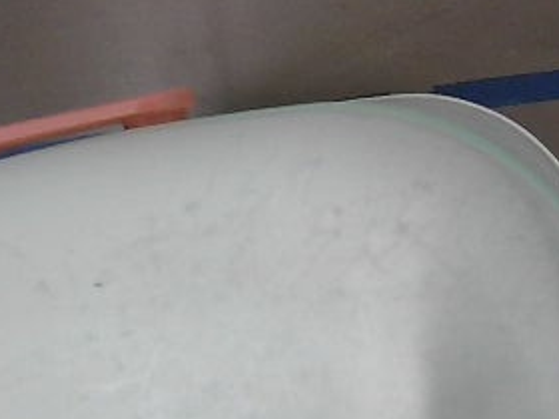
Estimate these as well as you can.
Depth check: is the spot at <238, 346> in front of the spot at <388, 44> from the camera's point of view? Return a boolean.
true
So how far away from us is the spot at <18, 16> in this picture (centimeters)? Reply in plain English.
The spot at <18, 16> sits about 36.6 cm away.
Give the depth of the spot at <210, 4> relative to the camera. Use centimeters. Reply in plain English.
Estimated at 34.3 cm.
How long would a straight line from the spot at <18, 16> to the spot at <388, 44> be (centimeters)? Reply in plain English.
They're about 14.4 cm apart.
